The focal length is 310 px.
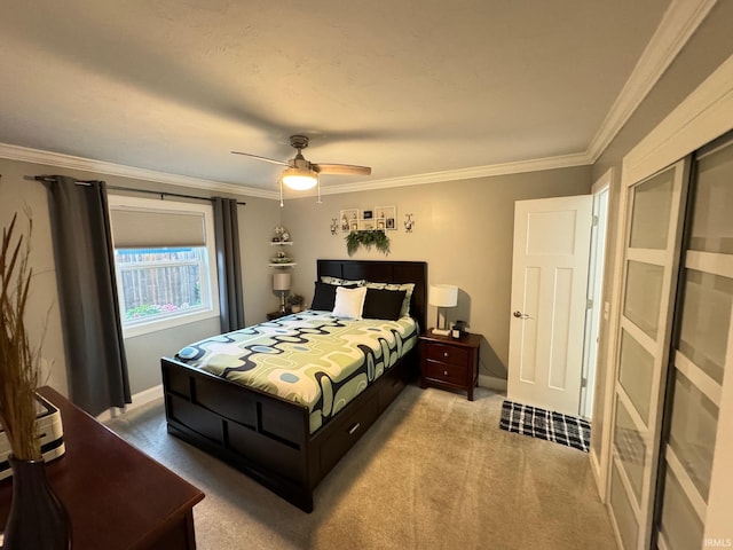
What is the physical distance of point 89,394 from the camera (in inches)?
108

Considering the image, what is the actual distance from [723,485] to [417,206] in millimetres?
3155

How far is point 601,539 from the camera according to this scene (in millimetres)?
1677

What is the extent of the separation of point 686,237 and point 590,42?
837 millimetres

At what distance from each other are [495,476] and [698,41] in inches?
96.3

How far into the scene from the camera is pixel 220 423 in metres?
2.25

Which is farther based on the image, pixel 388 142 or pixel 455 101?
pixel 388 142

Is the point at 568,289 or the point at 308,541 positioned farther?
the point at 568,289

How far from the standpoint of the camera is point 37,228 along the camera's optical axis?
251 centimetres

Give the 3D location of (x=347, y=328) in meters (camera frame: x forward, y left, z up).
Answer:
(3.15, 0.19, -0.55)

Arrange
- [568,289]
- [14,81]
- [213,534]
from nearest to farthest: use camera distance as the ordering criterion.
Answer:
[14,81]
[213,534]
[568,289]

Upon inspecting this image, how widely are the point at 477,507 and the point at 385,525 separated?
1.92 feet

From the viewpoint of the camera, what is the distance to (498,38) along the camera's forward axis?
1.19 m

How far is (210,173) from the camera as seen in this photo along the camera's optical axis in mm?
3287

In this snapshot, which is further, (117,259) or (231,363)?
(117,259)

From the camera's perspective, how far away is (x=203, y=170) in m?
3.14

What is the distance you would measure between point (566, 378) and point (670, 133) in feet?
7.70

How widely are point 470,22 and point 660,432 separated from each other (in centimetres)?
175

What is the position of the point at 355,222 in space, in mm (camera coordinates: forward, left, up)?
(4047, 144, 687)

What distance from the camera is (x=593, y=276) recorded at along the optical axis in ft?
8.64

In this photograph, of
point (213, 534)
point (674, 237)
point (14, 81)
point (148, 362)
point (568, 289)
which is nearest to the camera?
point (674, 237)

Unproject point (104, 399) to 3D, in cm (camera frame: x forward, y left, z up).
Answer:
(285, 243, -115)

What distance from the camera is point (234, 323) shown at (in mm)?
3916
